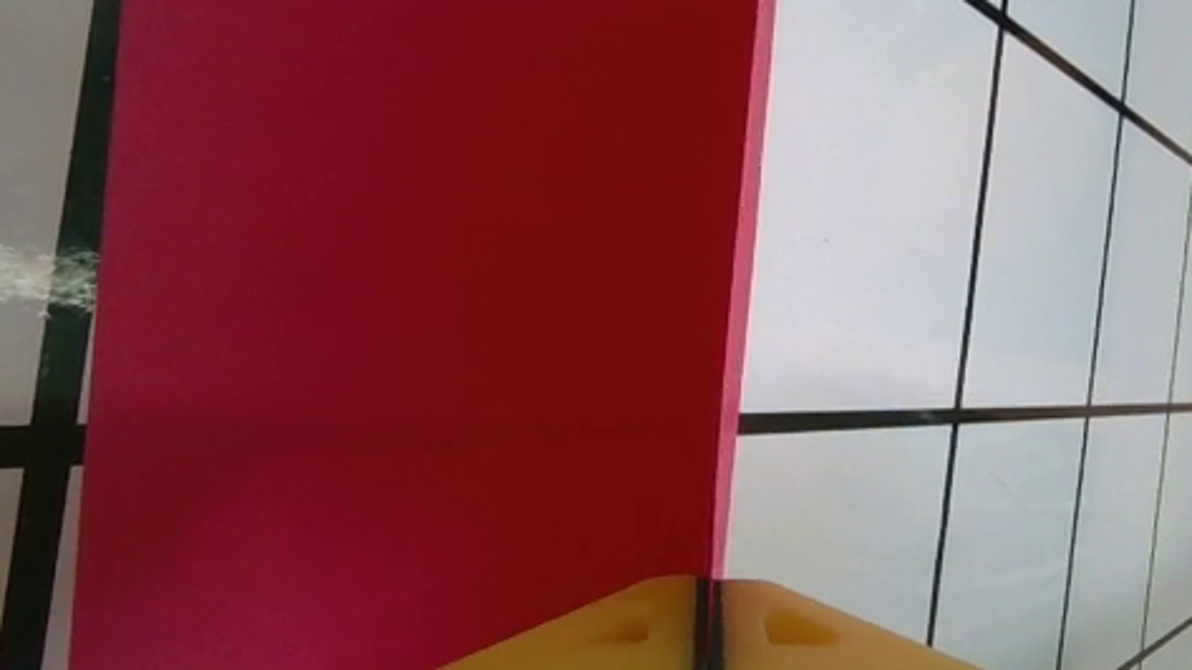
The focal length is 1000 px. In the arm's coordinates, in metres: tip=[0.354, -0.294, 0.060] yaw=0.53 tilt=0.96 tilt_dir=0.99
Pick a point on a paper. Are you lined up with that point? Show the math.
Paper: pixel (401, 285)
Going straight down, the gripper lands at: (396, 515)
Error right in the image ~ 0.001 m
Error up in the image ~ 0.030 m
Image right, in the arm's axes = (cos(yaw), sin(yaw)) = (cos(0.53), sin(0.53)) = (0.863, 0.506)
Image up, in the arm's axes = (-sin(yaw), cos(yaw)) = (-0.506, 0.863)
Move = error right * image right + error up * image up = 0.001 * (0.863, 0.506) + 0.030 * (-0.506, 0.863) = (-0.014, 0.026) m
Target = tip + move = (0.354, -0.294) + (-0.014, 0.026) = (0.340, -0.268) m
Distance to move = sqrt((-0.014)**2 + 0.026**2) = 0.030 m
Lined up (within 0.02 m)? 0.030 >= 0.02, so no
